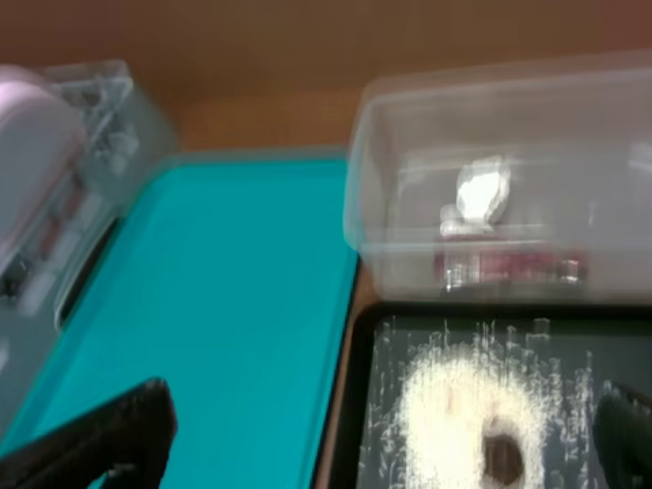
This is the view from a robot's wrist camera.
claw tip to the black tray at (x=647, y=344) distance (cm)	34.0
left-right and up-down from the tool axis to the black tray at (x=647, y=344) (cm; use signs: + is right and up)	(21.3, -15.1)
